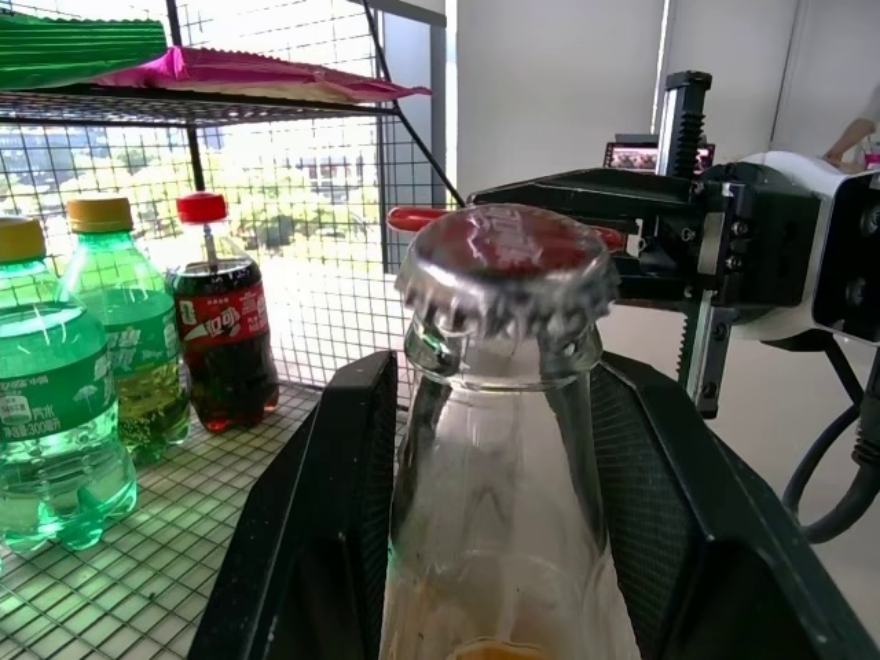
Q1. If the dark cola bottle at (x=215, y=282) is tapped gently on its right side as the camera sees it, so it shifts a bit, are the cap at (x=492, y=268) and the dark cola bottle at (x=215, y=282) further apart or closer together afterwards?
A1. further apart

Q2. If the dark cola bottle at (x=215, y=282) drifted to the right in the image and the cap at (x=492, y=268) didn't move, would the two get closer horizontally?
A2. yes

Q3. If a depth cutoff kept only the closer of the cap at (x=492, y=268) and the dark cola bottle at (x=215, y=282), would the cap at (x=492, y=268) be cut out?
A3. no

